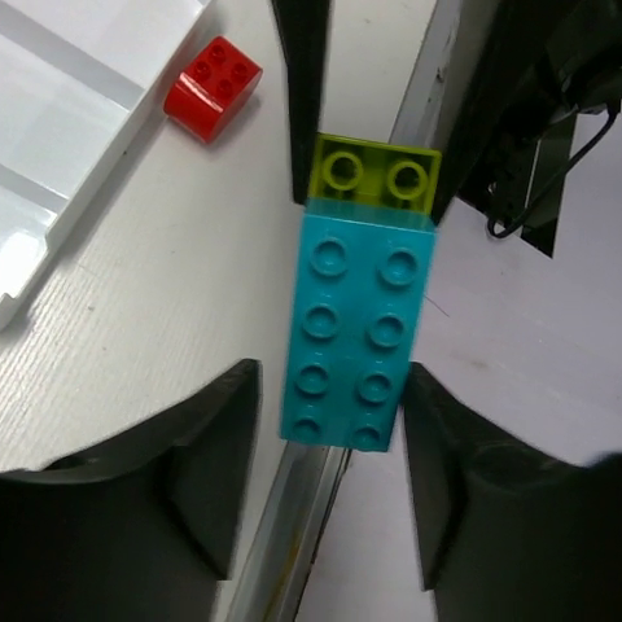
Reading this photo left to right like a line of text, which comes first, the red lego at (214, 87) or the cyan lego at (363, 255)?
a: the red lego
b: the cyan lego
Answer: a
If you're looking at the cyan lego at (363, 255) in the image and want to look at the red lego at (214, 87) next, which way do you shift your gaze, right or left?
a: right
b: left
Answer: b
